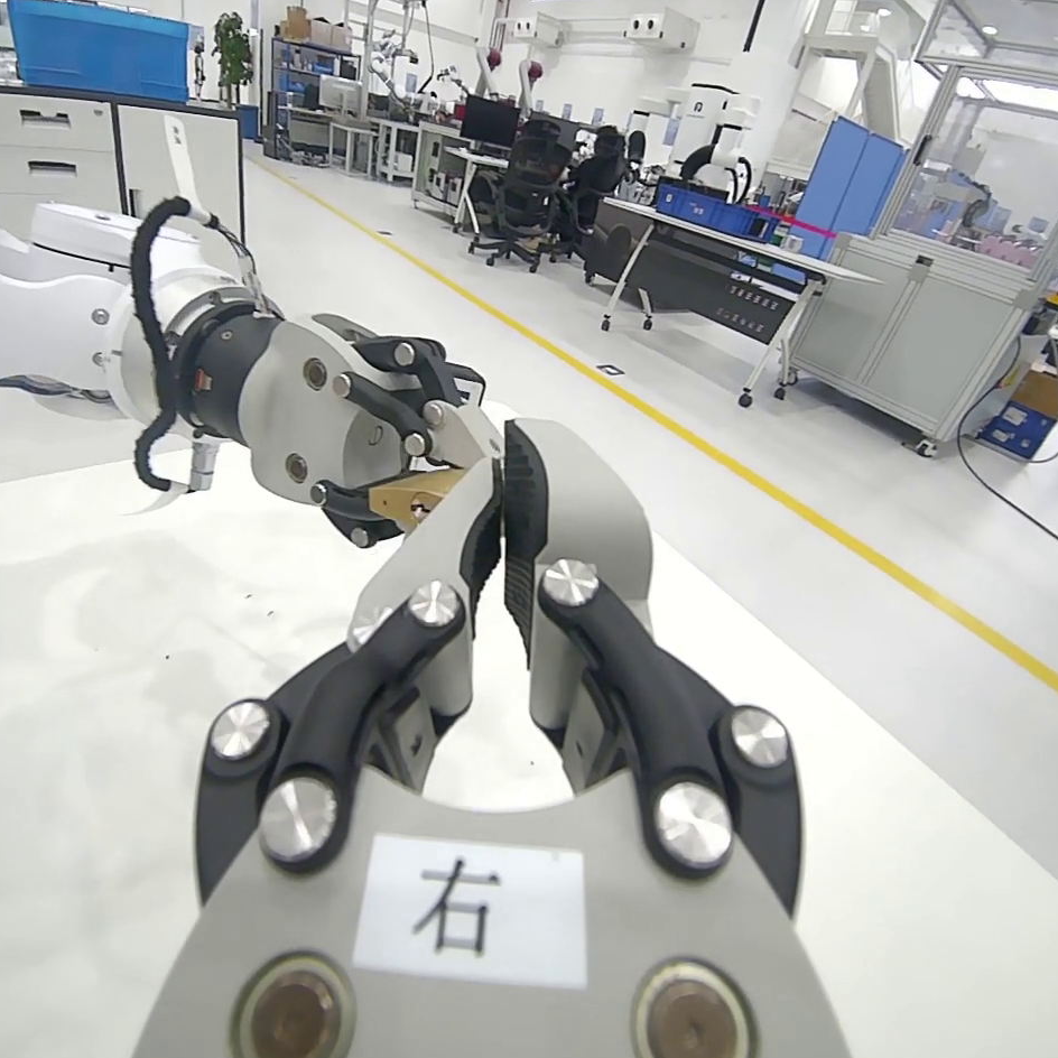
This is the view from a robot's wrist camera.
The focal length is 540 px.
**Compute the real length of the white label at (445, 908).**
about 2.2cm

